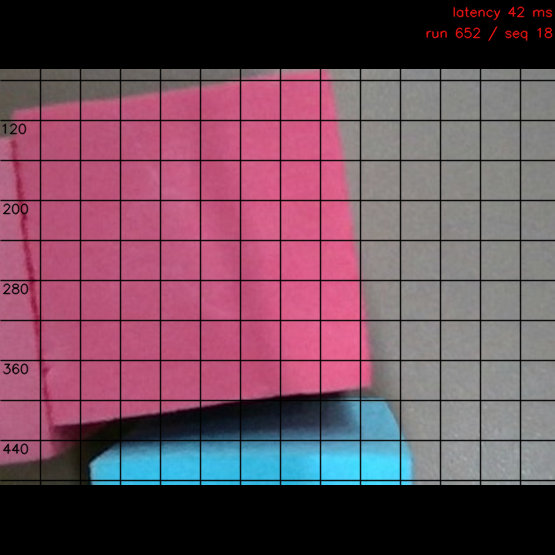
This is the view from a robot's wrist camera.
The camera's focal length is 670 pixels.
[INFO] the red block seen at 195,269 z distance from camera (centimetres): 12.4
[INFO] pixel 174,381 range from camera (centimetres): 12.4
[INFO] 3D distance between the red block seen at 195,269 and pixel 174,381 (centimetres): 2.1
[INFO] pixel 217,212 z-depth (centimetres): 12.4
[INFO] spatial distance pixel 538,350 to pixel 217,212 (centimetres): 10.6
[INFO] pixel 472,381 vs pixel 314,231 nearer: pixel 314,231
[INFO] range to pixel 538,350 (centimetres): 18.1
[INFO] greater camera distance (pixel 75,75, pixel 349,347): pixel 75,75
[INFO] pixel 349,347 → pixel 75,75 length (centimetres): 12.0
